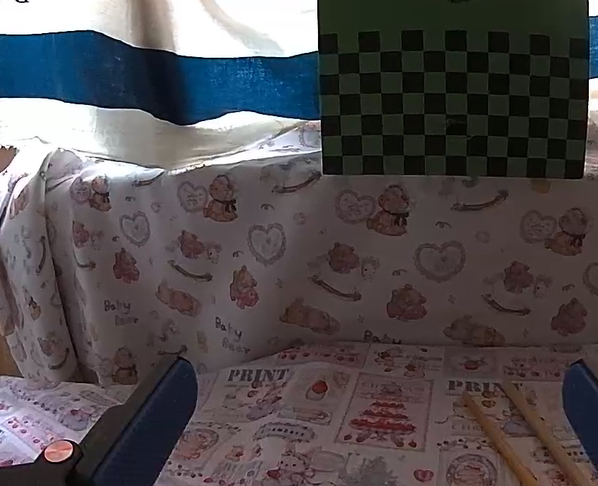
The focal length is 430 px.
Which of the two, the surface at [429, 145] or the surface at [369, 374], is further from the camera? Answer: The surface at [369, 374]
Which of the two, the surface at [354, 458] or the surface at [462, 353], is further from the camera? Answer: The surface at [462, 353]
Which of the two, the surface at [560, 480] or the surface at [241, 296], is further from the camera? Answer: The surface at [241, 296]
What's the camera depth reading for the surface at [309, 35], in inches? Answer: 13.0 inches
I need the actual distance from the surface at [462, 353] to the surface at [354, 458], not the on-screen one. In inches, please. Answer: 5.2 inches
